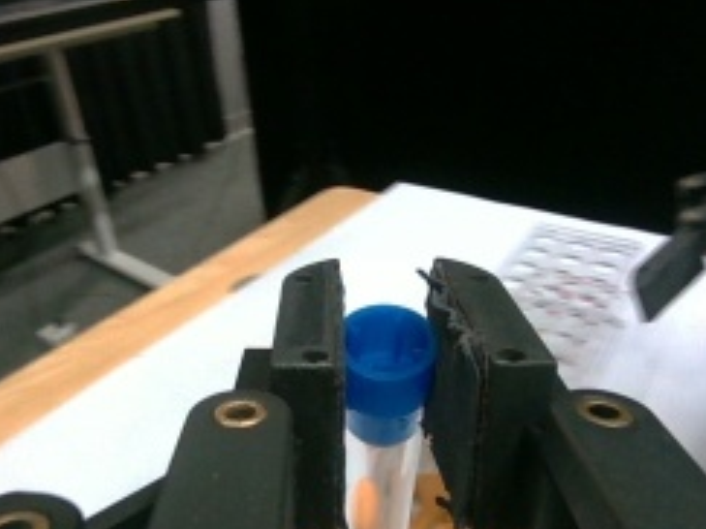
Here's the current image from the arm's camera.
Can you see whether the blue-capped tube at (387, 358) or point (129, 68) is farther from the camera? Tell me briefly.
Point (129, 68), I'd say.
Quick sanity check: point (18, 33) more than 2400 mm out from the camera? Answer yes or no.
no
What's the z-distance of point (631, 82) from the camera? Tell me briefly.
About 1012 mm from the camera.
What's the camera's distance to point (100, 332)? Tell me briefly.
The camera is 564 mm from point (100, 332).
Checking: how far is point (204, 271) from my camera right now? Tell me briefly.
About 655 mm.
Could you tell me how far apart point (129, 68) and the blue-capped tube at (387, 358) really are? Tell me briefly.
It's about 2549 mm.
